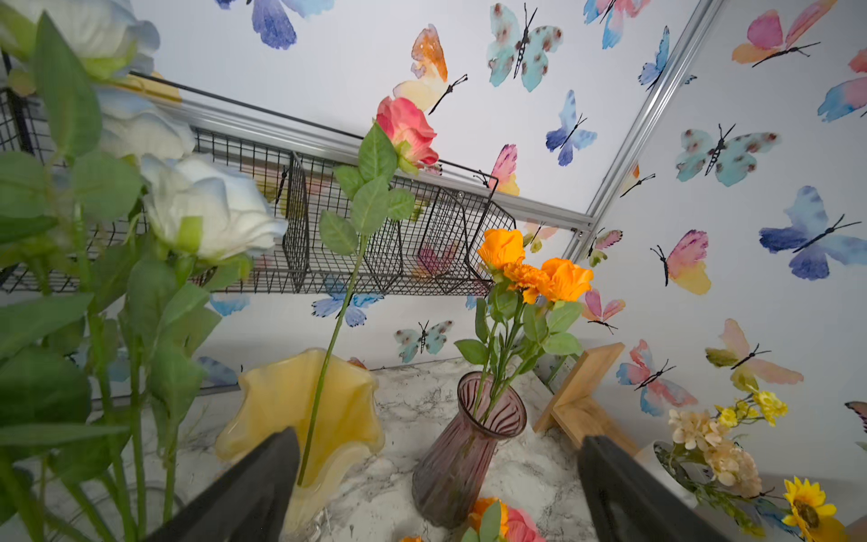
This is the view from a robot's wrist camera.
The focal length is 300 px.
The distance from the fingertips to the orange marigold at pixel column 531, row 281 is 31.7 cm.
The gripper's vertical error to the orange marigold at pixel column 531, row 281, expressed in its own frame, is 9.1 cm down.
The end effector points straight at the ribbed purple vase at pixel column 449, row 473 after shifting 1.7 cm right and 32.2 cm down.
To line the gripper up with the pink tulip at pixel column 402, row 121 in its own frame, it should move 3.7 cm left and 8.0 cm up.
